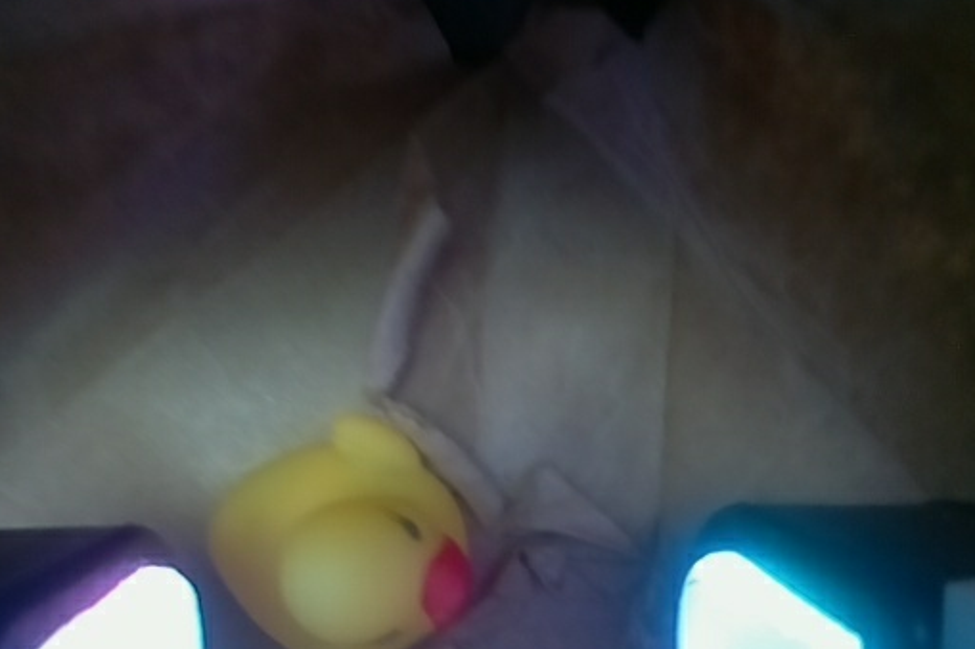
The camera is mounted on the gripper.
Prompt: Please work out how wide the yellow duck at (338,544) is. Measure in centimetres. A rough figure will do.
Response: 3 centimetres

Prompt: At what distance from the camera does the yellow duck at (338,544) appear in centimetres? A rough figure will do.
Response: 9 centimetres

